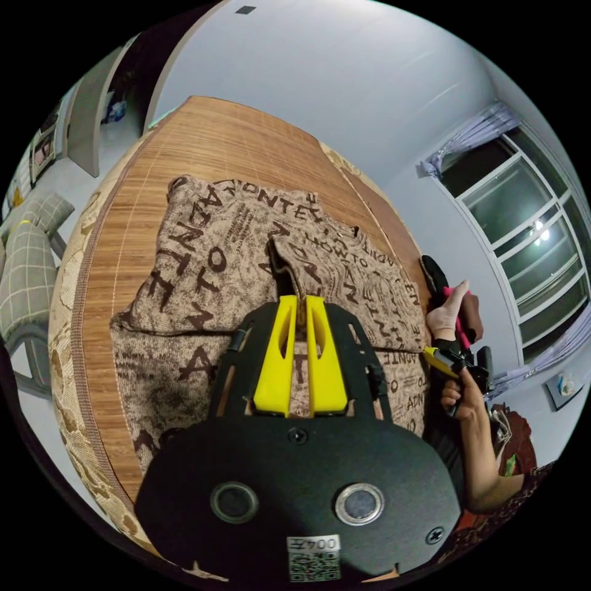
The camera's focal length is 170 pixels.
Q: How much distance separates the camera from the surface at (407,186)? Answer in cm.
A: Approximately 182.8 centimeters.
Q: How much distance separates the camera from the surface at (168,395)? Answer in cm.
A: Approximately 12.4 centimeters.
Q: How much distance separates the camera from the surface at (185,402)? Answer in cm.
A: Approximately 13.2 centimeters.
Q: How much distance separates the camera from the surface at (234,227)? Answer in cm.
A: Approximately 23.9 centimeters.
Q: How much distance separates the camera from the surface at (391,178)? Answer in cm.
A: Approximately 196.3 centimeters.
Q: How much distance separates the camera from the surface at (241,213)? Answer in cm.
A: Approximately 25.0 centimeters.
